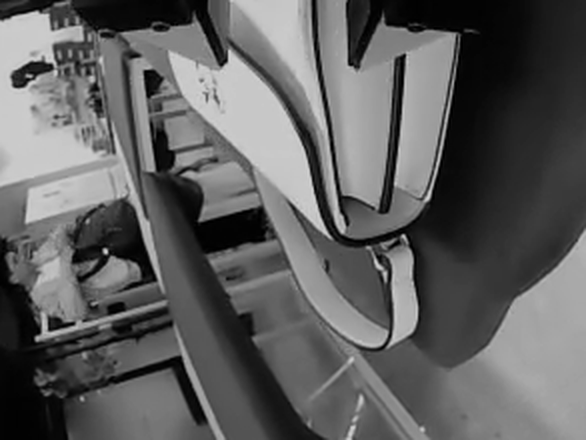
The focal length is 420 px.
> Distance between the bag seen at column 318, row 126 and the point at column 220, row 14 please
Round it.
4 cm
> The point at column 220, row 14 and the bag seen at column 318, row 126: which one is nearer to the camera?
the point at column 220, row 14
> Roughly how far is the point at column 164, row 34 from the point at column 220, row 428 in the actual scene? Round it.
139 cm
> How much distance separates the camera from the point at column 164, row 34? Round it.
10 cm
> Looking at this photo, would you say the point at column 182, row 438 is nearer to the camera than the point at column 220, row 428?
no
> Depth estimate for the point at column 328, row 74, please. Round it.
12 cm
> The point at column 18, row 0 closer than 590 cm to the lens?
yes
